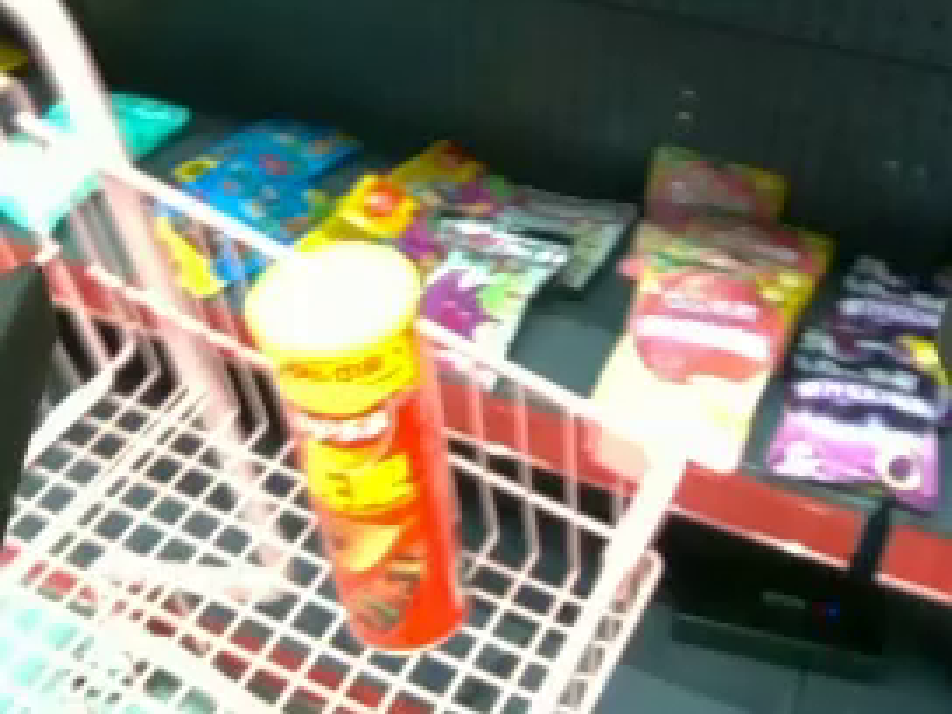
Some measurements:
* **sensor-to-red can distance (mm):** 467
* **the red can measured width (mm):** 62
